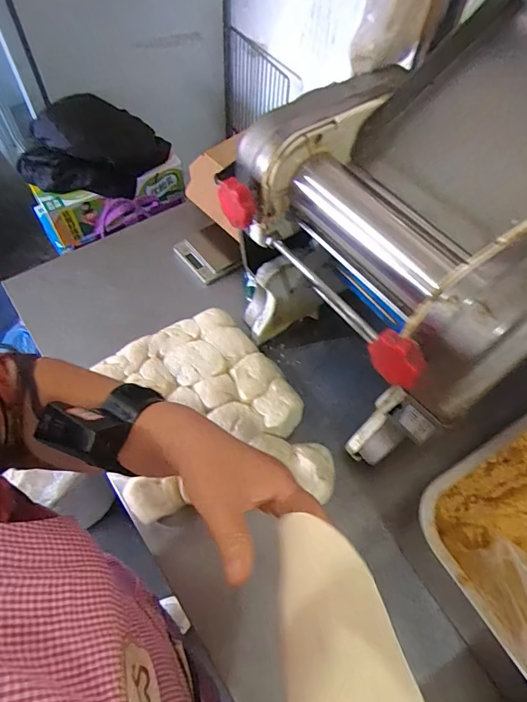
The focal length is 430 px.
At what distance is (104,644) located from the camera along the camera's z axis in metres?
0.27

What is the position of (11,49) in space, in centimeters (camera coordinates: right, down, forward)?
(-51.3, -61.4, 87.4)

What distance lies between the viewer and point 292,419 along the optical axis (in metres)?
0.60

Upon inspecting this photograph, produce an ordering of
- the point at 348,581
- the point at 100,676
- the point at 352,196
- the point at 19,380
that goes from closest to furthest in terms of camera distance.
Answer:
the point at 348,581 < the point at 100,676 < the point at 19,380 < the point at 352,196

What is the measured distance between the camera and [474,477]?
1.793 feet

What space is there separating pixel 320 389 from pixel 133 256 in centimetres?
40.4

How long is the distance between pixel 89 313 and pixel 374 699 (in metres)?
0.75

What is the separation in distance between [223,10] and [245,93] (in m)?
0.23

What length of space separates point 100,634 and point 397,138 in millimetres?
496

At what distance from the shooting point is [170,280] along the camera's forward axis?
0.76 metres

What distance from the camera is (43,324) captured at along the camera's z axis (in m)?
0.80

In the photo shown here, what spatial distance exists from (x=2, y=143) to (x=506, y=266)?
6.951ft

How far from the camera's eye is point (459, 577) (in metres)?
0.39

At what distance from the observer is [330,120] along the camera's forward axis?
39.5 cm

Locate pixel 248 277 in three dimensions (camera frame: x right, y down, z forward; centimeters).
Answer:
(-2.4, -11.6, 67.7)

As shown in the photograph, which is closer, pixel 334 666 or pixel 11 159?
pixel 334 666

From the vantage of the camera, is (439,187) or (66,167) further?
(66,167)

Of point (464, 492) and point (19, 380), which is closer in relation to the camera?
point (19, 380)

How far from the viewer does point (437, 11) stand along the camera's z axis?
1.523 feet

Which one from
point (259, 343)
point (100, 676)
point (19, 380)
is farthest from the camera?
point (259, 343)

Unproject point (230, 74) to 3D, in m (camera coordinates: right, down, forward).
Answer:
(-0.096, -0.804, 1.247)

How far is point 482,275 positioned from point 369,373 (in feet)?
1.18

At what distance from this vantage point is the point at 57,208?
0.98m
